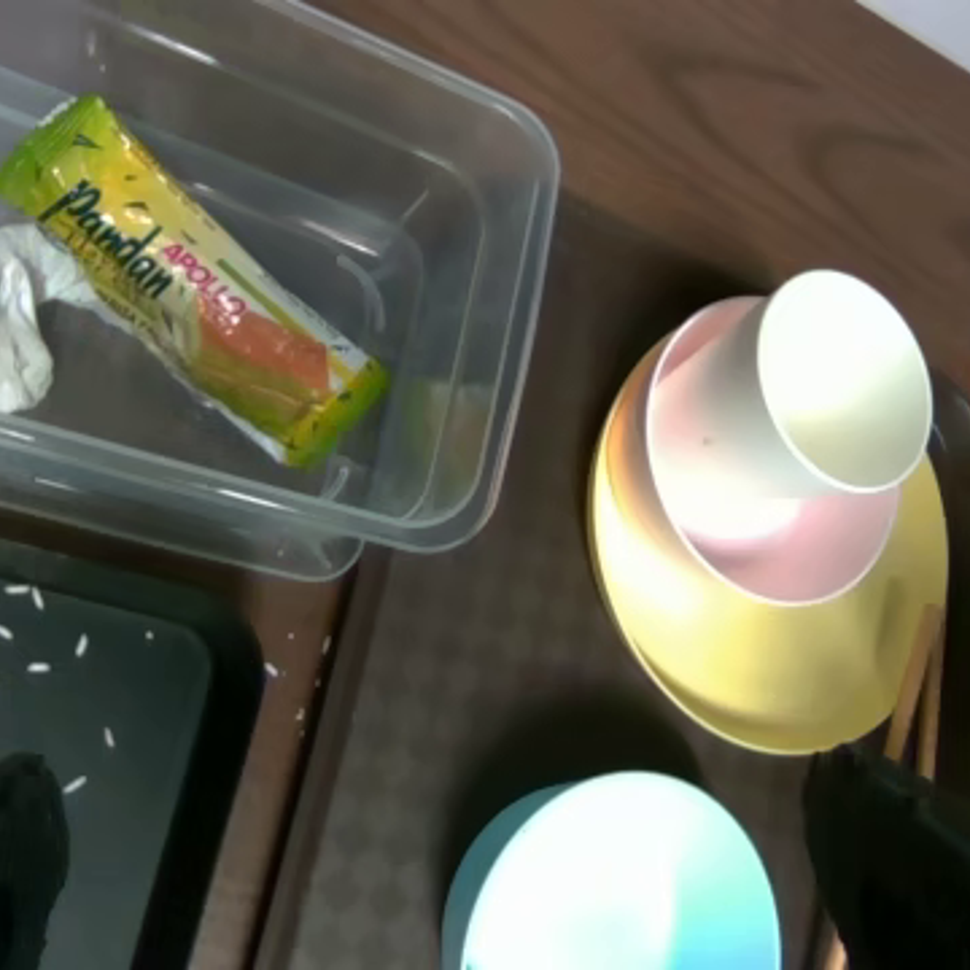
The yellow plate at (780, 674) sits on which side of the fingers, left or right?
right
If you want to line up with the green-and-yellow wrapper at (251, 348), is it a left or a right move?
left
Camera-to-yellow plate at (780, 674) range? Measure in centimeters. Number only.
36.7
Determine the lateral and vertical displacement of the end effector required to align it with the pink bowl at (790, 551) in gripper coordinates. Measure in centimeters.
right 14.1, down 10.1
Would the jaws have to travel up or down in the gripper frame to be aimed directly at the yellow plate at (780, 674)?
down
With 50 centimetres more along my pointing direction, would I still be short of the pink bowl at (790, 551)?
No.
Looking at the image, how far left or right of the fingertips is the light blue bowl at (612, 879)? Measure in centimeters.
right 6.7
